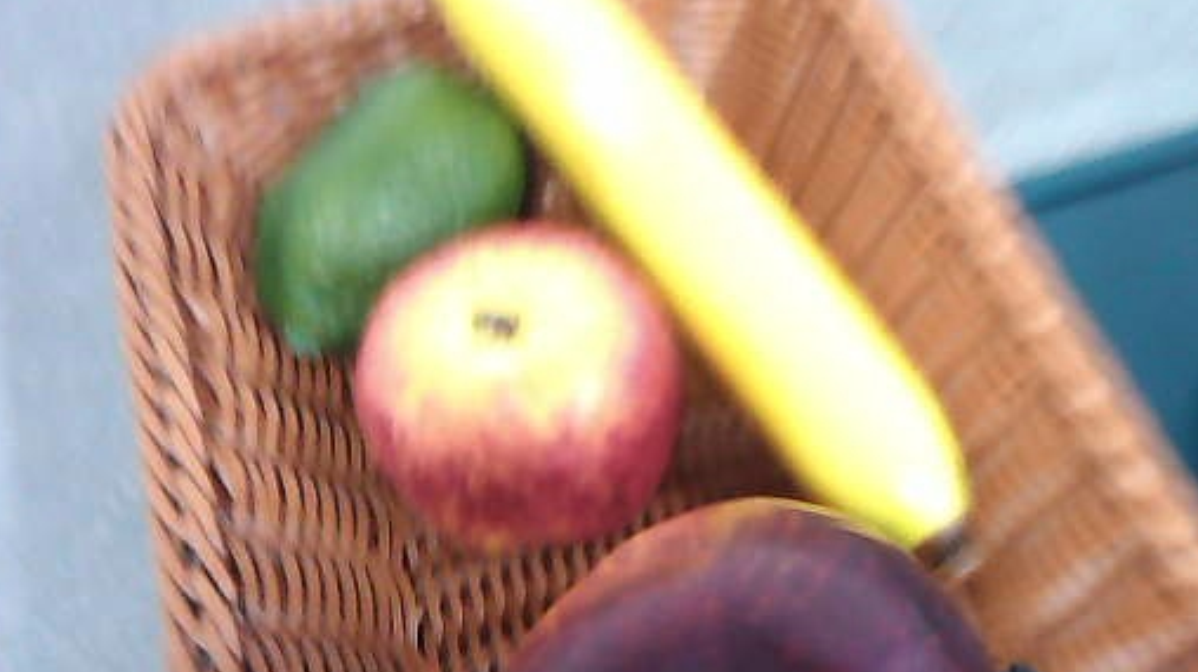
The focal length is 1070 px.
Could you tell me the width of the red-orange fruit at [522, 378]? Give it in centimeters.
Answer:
6.7 cm or so.
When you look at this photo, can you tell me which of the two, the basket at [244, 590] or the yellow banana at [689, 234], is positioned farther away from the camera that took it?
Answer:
The yellow banana, by depth.
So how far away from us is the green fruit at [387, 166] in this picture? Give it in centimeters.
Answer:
Its depth is about 25.4 cm.
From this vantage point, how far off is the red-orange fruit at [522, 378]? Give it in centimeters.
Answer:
The red-orange fruit at [522, 378] sits about 21.3 cm away.
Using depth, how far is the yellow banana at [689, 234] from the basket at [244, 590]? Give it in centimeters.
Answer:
It's about 12.4 cm.
